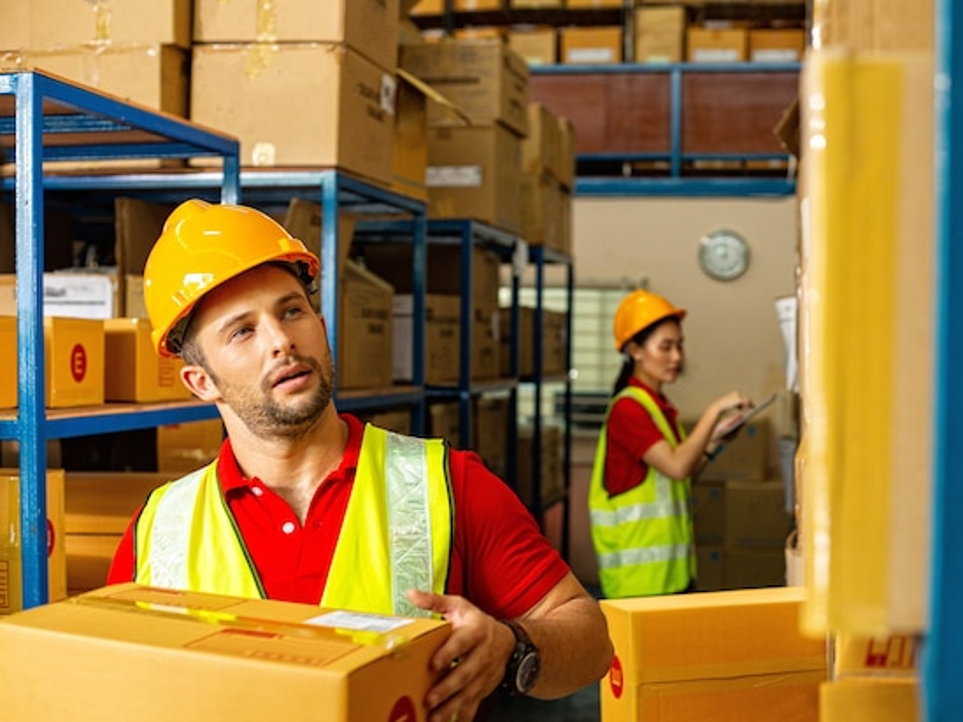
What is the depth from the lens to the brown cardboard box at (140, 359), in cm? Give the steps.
Opposite edges: (104, 362), (183, 363)
Actual size across the view ≈ 22.2 cm
Apparent size = √((183 - 104)² + (363 - 362)²) = 79 px
Focal length ≈ 1140 px
Distance from the camera = focal length · actual size / apparent size = 1140 · 22.2 / 79 = 320.4 cm
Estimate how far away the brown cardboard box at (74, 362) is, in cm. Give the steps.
Opposite edges: (74, 318), (75, 407)
Actual size across the view ≈ 23.3 cm
Apparent size = √((75 - 74)² + (407 - 318)²) = 89 px
Distance from the camera = focal length · actual size / apparent size = 1140 · 23.3 / 89 = 298.4 cm
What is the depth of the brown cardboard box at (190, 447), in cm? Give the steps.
Opposite edges: (156, 436), (224, 436)
Actual size across the view ≈ 23.6 cm
Apparent size = 224 - 156 = 68 px
Distance from the camera = focal length · actual size / apparent size = 1140 · 23.6 / 68 = 395.6 cm
